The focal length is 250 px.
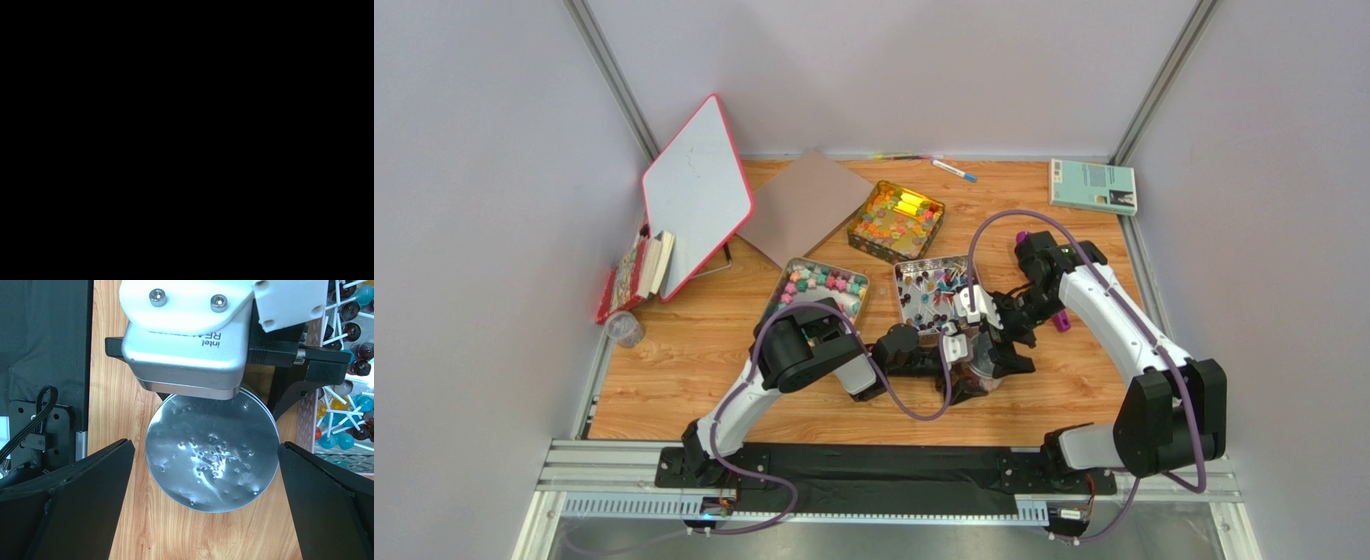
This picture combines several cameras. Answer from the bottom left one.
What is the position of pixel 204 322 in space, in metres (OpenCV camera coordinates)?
(0.006, -0.031, 0.078)

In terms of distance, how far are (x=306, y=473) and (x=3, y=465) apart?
321 millimetres

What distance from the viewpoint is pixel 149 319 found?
81 mm

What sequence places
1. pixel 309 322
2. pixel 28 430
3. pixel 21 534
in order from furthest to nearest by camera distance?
1. pixel 28 430
2. pixel 309 322
3. pixel 21 534

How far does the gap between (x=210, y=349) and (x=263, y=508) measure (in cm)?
23.2

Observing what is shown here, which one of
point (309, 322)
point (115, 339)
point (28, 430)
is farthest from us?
point (28, 430)

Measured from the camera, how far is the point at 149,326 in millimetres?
81

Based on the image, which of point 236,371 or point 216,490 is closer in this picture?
point 236,371

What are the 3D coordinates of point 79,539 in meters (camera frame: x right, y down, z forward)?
(-0.038, 0.043, 0.092)

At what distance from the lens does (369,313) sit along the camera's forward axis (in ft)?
0.650

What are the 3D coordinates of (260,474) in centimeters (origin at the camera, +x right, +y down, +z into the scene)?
(4.5, 3.3, 15.2)

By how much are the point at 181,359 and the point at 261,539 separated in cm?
26.0

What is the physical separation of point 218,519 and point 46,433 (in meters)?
0.206

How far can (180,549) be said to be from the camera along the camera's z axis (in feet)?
0.967

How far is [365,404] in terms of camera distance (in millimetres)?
206

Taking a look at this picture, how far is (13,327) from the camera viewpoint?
26.4cm

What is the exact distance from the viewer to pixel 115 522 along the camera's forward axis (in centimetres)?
12.9

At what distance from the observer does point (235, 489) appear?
156 mm

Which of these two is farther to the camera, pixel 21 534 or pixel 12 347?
pixel 12 347

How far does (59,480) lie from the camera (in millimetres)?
87

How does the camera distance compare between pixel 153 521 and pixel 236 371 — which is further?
pixel 153 521

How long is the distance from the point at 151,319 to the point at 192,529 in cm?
25.9
